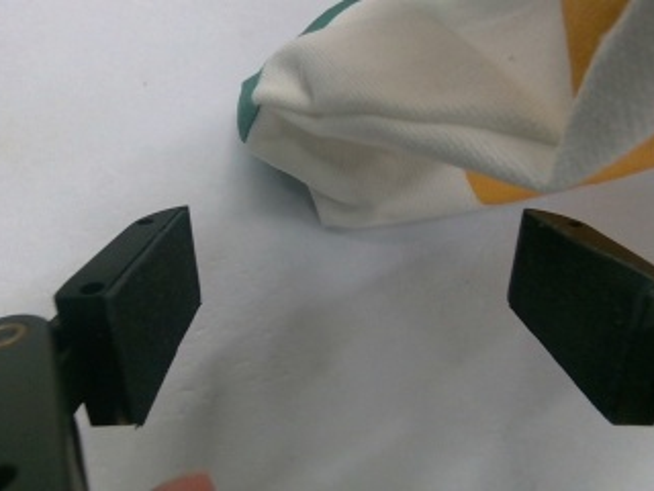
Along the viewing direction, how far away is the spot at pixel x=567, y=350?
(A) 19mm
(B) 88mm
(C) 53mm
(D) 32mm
B
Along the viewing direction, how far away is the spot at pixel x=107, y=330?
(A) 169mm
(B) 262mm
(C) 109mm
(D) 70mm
D
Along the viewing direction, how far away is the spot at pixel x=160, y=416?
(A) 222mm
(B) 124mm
B
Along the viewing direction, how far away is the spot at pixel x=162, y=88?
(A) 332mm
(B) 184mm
B
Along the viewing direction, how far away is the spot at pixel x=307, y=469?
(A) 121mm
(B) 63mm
A
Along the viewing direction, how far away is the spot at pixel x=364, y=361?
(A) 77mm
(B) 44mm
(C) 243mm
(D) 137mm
D
